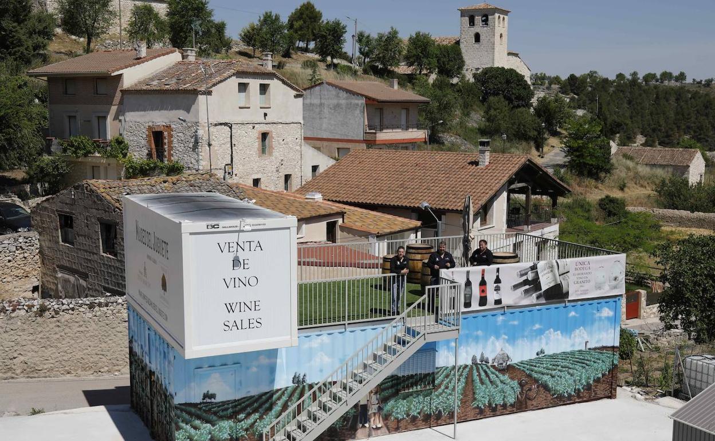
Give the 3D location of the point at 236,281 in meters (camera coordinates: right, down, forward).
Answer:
(-2.10, 1.06, 13.65)

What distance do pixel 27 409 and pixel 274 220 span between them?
8.17 m

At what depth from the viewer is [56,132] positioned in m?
42.1

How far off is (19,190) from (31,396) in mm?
24155

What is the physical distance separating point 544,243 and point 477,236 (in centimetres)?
594

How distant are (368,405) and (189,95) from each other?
74.1ft

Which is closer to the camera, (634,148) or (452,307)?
(452,307)

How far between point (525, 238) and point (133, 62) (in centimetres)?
2526

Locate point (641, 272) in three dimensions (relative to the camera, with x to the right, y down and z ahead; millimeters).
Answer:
(12570, 2316, 34750)

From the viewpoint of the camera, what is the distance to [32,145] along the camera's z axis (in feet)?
125

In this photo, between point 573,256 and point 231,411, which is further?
point 573,256

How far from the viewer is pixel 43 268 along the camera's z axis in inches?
932

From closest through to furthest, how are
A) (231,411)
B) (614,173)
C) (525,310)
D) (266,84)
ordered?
(231,411) < (525,310) < (266,84) < (614,173)

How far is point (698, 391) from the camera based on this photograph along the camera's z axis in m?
19.3

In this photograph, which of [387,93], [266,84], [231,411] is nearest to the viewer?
[231,411]

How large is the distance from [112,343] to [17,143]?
21.5m

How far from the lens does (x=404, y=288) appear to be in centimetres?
1731

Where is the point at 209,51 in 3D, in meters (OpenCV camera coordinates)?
(-12.12, -13.81, 64.38)

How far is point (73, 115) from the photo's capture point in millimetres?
41312

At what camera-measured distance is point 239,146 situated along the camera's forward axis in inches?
1486

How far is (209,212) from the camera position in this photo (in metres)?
14.5

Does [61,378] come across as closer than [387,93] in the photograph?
Yes

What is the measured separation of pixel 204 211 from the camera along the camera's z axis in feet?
48.0
